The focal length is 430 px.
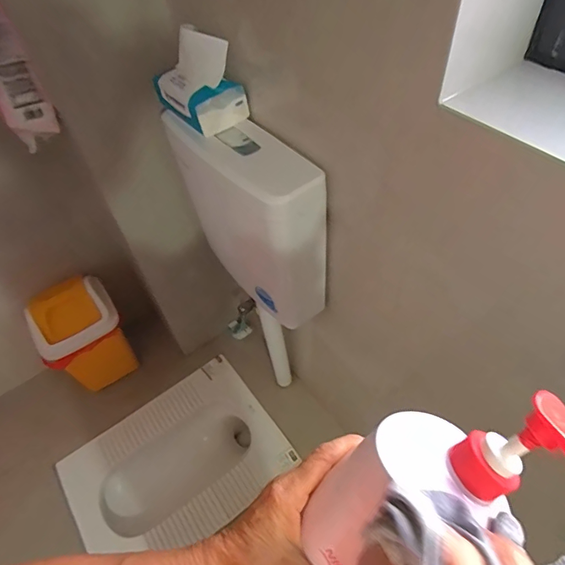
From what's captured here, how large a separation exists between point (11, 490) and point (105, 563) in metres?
1.20

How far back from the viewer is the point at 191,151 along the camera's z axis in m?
0.76

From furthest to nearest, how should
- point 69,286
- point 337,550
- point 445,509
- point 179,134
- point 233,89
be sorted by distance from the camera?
point 69,286 → point 179,134 → point 233,89 → point 337,550 → point 445,509

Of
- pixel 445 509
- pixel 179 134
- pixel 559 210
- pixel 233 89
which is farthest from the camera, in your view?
pixel 559 210

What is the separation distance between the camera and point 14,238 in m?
1.42

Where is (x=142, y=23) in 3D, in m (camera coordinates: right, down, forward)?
(-0.373, -0.689, 1.137)

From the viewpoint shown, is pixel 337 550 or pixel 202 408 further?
pixel 202 408

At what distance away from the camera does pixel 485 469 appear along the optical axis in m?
0.24

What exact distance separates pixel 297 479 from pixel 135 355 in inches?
46.77

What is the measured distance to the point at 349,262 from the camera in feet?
4.11

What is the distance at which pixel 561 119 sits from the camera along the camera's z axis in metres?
0.64

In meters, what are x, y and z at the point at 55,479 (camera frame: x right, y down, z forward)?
(-0.661, 0.576, 1.247)

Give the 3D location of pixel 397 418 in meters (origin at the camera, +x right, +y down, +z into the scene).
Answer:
(0.078, 0.092, 0.290)

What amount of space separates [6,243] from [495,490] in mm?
1572

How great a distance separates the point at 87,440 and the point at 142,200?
29.98 inches

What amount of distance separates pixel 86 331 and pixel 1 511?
1.960 ft

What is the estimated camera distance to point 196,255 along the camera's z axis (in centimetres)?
119.0

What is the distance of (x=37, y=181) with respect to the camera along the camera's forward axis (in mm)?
1367

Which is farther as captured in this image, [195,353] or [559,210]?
[195,353]

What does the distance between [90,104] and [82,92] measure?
3.6 cm

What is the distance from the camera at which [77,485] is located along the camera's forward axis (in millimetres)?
1256

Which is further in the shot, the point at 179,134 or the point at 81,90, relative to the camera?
the point at 81,90

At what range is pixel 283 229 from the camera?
63.0cm
